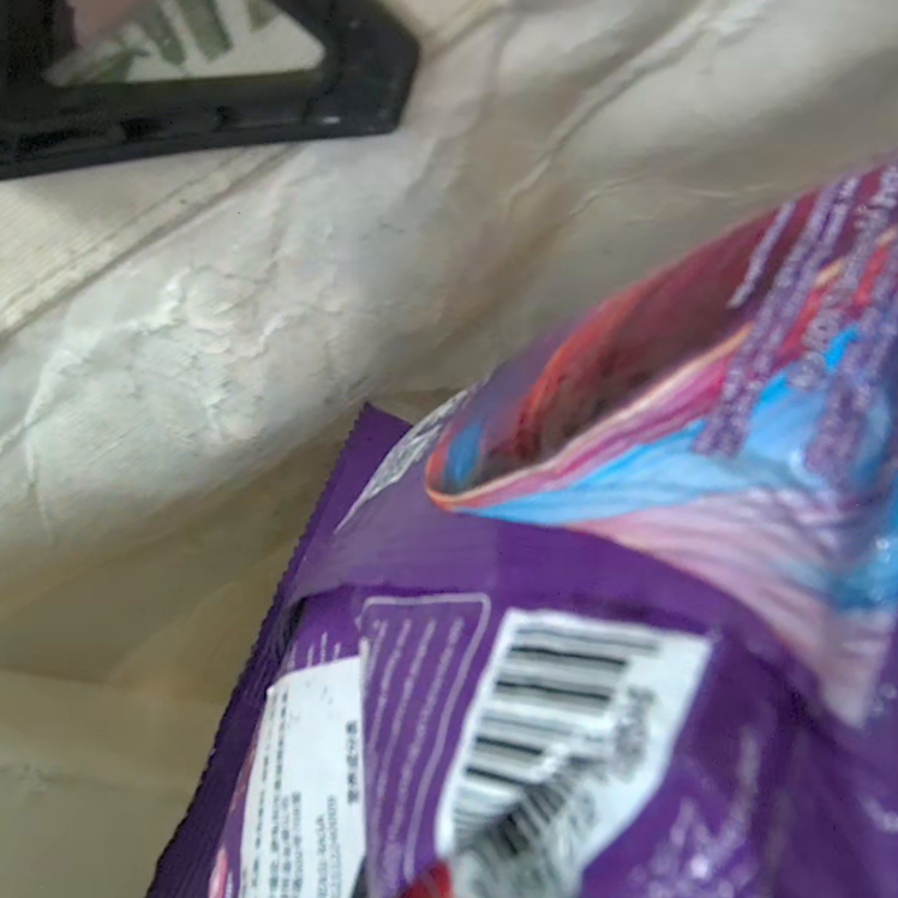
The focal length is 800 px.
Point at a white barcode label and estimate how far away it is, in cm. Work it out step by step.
Position in the image: (586, 694)
Edges: (462, 730), (646, 800)
Size in pixels = √((646 − 462)² + (800 − 730)²) = 197 px
Real size ≈ 1.6 cm
Distance = focal length × real size / size in pixels = 800 × 1.6 / 197 = 6.5 cm
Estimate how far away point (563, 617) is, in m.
0.067
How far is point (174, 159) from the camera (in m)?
0.139
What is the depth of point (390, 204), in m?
0.149
